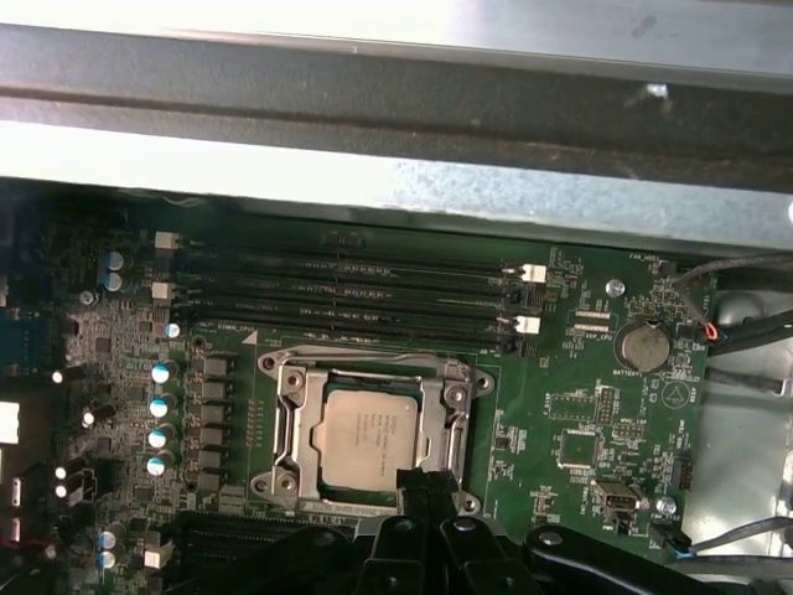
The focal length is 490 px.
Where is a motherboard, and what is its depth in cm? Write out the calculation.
Location: (252, 368)
Endpoints: (60, 397), (699, 397)
Apparent size = 699 − 60 = 639 px
Physical size ≈ 28.8 cm
Distance from the camera = focal length × physical size ÷ apparent size = 490 × 28.8 ÷ 639 = 22.1 cm
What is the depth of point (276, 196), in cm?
6.4
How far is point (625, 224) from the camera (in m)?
0.06
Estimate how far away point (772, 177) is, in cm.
6.2
